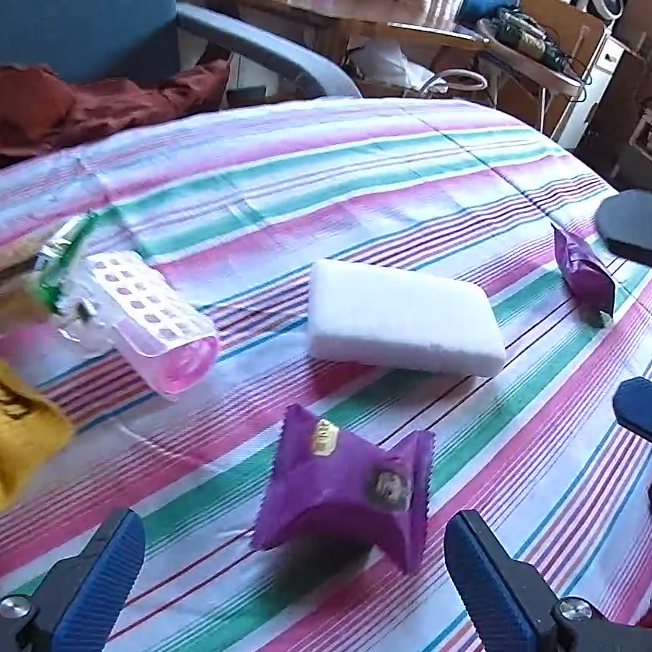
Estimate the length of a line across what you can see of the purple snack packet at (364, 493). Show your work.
Actual size ≈ 5.8 cm
Edge pixels: (271, 475), (426, 506)
Size in pixels = √((426 − 271)² + (506 − 475)²) = 158 px
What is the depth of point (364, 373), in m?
0.216
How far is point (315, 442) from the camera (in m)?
0.160
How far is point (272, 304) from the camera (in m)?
0.232
